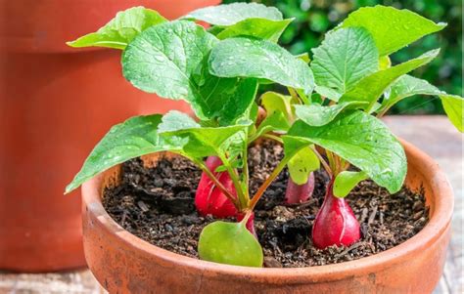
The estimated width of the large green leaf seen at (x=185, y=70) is 1.7 in.
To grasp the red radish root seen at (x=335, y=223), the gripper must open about 1.1 in.
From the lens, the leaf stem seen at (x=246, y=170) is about 33.8 in away.
